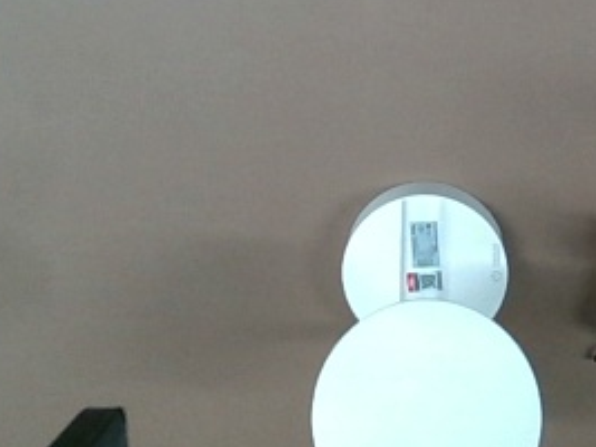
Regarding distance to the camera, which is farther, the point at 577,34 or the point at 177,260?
the point at 177,260

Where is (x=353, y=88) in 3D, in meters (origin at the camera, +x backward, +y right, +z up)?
(-0.617, 0.040, 0.097)

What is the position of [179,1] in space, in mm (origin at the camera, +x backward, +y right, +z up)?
(-616, -82, 157)

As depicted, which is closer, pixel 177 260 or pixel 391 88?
pixel 391 88

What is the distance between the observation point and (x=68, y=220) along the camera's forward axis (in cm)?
67.8

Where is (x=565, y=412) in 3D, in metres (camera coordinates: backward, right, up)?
(-0.668, 0.209, -0.148)

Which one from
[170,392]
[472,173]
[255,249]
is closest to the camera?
[472,173]

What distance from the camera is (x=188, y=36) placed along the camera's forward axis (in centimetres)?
62.3

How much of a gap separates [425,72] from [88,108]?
0.802ft

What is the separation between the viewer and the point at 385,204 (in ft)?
1.991

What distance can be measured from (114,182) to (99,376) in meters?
0.157

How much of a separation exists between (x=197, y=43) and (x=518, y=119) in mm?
236

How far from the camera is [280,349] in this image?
0.685 metres

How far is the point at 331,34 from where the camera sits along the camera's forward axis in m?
0.607

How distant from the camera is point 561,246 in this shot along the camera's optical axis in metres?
0.629

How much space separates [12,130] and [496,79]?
0.353m

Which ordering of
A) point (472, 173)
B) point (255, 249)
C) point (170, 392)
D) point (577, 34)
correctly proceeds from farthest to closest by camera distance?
point (170, 392) → point (255, 249) → point (472, 173) → point (577, 34)

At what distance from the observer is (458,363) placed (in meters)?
0.452

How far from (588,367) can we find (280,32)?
0.344 metres

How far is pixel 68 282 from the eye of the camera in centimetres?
69.3

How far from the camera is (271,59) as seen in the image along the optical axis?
0.619m

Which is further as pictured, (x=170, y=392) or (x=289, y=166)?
(x=170, y=392)

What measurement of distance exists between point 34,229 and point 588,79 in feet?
1.386
